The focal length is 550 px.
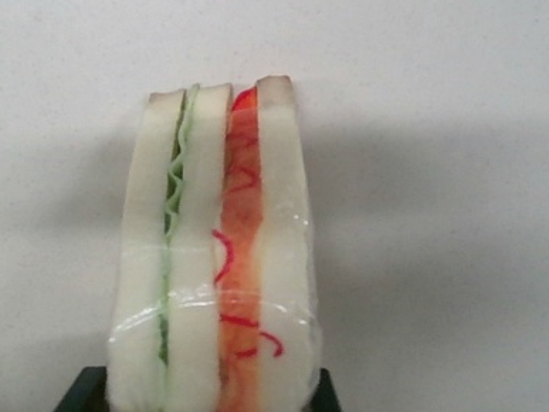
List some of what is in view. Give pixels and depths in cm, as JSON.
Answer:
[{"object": "sandwich", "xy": [214, 293], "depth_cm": 12.0}, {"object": "tray", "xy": [474, 37], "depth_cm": 18.7}]

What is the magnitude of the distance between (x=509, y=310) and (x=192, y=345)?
144mm

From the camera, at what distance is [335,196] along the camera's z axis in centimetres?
19.3

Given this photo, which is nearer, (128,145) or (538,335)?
(128,145)

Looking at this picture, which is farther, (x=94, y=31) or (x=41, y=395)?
(x=41, y=395)

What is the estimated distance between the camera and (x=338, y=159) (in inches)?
7.49

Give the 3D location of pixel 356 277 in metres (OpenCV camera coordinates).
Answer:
(0.030, 0.026, 0.201)

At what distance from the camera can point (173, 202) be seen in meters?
0.138

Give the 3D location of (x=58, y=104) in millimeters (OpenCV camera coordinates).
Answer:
(-70, -33, 175)

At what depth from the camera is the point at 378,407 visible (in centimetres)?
21.5

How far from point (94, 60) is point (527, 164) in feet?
0.501

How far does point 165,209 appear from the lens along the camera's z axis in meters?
0.137

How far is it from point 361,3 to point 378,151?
49mm

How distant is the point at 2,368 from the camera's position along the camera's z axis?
7.59 inches

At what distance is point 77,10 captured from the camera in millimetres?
169

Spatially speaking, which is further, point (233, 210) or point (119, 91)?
point (119, 91)

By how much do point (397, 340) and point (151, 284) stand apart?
0.119 metres

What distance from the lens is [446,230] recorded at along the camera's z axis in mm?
201
